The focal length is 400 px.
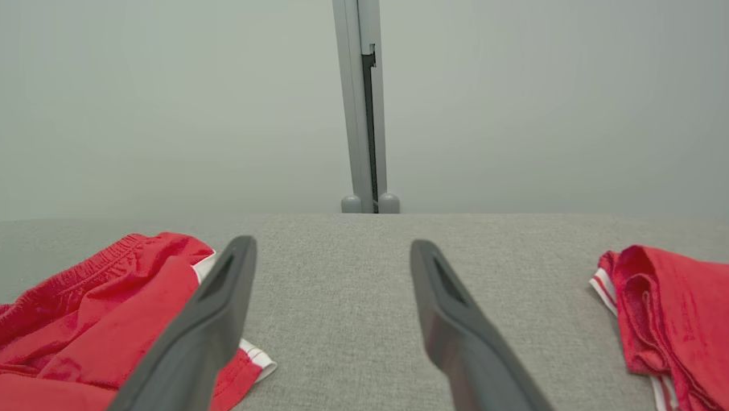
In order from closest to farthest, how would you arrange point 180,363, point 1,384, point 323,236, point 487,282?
point 180,363 < point 1,384 < point 487,282 < point 323,236

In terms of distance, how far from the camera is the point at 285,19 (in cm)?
61.9

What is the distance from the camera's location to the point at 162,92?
0.70m

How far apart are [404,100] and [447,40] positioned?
0.11m

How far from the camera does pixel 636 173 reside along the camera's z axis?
66.3 centimetres

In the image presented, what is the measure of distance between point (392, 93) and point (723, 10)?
0.45m

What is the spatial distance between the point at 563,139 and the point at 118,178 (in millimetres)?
864

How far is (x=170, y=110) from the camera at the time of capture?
718 millimetres

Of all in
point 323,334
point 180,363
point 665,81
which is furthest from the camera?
point 665,81

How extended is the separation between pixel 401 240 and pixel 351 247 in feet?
0.17

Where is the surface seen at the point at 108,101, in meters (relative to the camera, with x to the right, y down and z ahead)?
(-0.493, -0.200, 0.729)

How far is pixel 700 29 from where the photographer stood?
555mm

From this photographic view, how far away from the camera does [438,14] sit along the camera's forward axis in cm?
59.4

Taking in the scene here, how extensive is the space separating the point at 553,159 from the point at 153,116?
0.72 metres

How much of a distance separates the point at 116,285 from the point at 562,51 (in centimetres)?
63.0

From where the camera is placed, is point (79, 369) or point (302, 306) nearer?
point (79, 369)

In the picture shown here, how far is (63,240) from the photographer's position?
1.458 ft

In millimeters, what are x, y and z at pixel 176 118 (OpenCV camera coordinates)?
(-354, -164, 724)

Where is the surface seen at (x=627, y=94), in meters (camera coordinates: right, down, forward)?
(0.386, -0.163, 0.609)

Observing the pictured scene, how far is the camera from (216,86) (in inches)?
26.93

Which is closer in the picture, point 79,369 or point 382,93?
point 79,369

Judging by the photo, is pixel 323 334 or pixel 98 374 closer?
pixel 98 374

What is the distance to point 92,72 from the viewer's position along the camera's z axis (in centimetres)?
70.3
